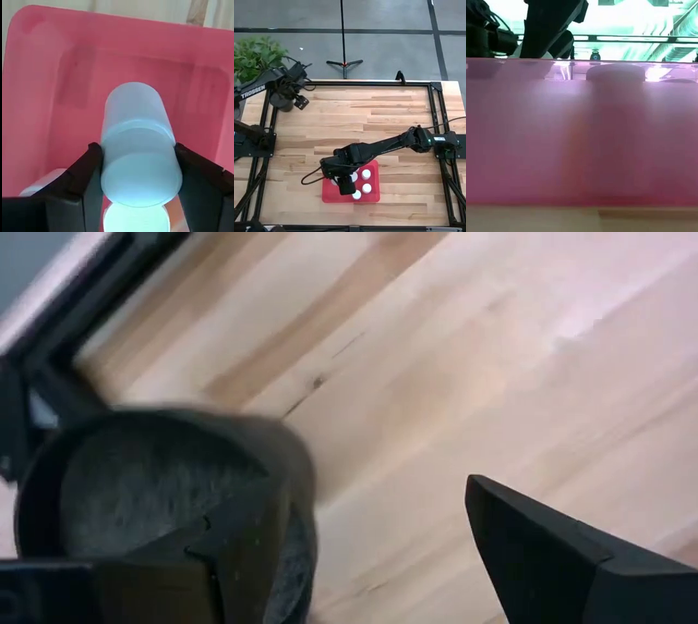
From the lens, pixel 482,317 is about 19.5cm away.
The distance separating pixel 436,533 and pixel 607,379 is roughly 13.2cm.
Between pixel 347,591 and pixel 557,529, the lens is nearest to pixel 557,529.
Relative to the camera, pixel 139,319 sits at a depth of 21.2cm.
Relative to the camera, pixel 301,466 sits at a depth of 22.2cm.
